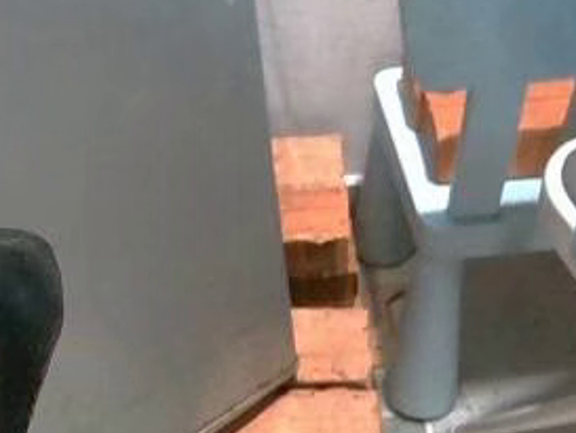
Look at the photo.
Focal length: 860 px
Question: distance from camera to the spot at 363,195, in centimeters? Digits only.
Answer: 108.6

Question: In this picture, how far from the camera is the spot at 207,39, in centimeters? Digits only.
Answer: 53.9

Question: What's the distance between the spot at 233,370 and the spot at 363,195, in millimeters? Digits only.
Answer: 406

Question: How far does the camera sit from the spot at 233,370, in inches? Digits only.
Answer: 29.2

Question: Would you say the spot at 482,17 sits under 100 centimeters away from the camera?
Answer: Yes

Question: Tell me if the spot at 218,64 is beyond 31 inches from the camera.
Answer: No

